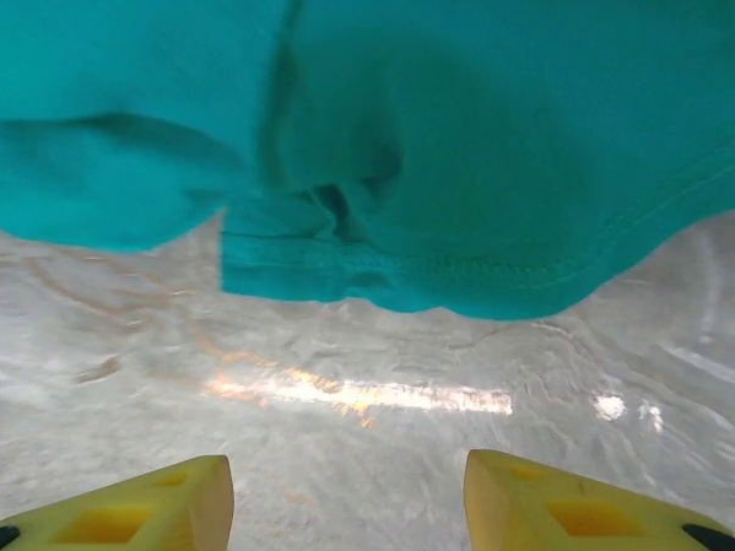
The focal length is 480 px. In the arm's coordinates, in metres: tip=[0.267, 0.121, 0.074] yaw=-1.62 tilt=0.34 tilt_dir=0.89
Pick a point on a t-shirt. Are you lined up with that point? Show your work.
T-shirt: at (441, 147)
Going straight down, the gripper lands at: (401, 361)
Error right in the image ≈ 0.011 m
Error up in the image ≈ 0.064 m
Image right, in the arm's axes = (cos(yaw), sin(yaw)) = (cos(-1.62), sin(-1.62)) = (-0.049, -0.999)
Image up, in the arm's axes = (-sin(yaw), cos(yaw)) = (0.999, -0.049)
Move = error right × image right + error up × image up = 0.011 × (-0.049, -0.999) + 0.064 × (0.999, -0.049) = (0.063, -0.014) m
Target = tip + move = (0.267, 0.121) + (0.063, -0.014) = (0.330, 0.107) m
Length of the move = √(0.063² + (-0.014)²) = 0.065 m
Lined up (within 0.02 m)? 0.065 ≥ 0.02, so no
